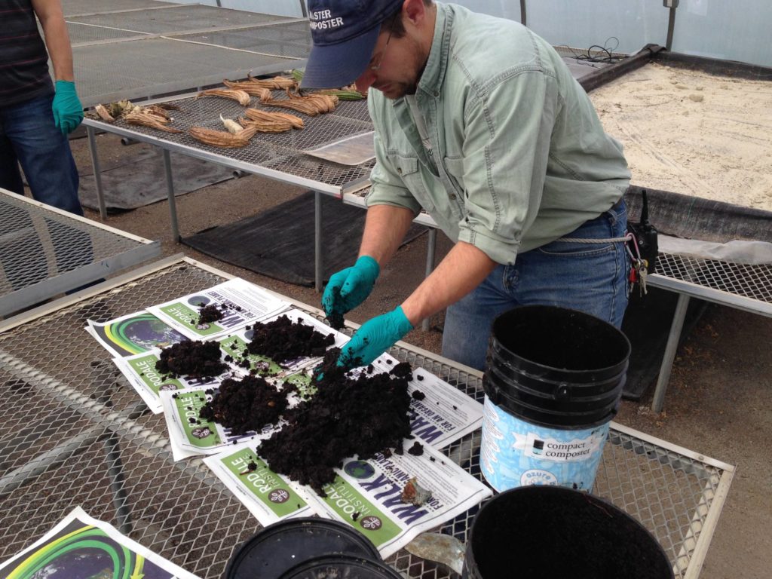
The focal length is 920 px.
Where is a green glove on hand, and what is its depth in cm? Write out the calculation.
Pixel: (375, 338)
Opposite edges: (338, 365), (405, 316)
Apparent size = sqrt((405 - 338)**2 + (365 - 316)**2) = 83 px
Actual size ~ 18.5 cm
Distance from the camera = focal length * actual size / apparent size = 920 * 18.5 / 83 = 205.1 cm
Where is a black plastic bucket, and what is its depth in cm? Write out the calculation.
Pixel: (549, 395)
Opposite edges: (528, 483), (571, 310)
Apparent size = sqrt((571 - 528)**2 + (483 - 310)**2) = 178 px
Actual size ~ 32.6 cm
Distance from the camera = focal length * actual size / apparent size = 920 * 32.6 / 178 = 168.5 cm
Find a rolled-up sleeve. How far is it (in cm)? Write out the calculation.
Pixel: (507, 160)
Opposite edges: (489, 256), (522, 71)
Apparent size = sqrt((522 - 489)**2 + (256 - 71)**2) = 188 px
Actual size ~ 38.9 cm
Distance from the camera = focal length * actual size / apparent size = 920 * 38.9 / 188 = 190.4 cm
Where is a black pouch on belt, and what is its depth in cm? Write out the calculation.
Pixel: (644, 237)
Opposite edges: (641, 191), (647, 272)
Apparent size = sqrt((647 - 641)**2 + (272 - 191)**2) = 81 px
Actual size ~ 21.4 cm
Distance from the camera = focal length * actual size / apparent size = 920 * 21.4 / 81 = 243.1 cm
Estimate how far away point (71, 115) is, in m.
3.52
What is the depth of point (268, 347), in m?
2.23
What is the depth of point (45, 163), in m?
3.54
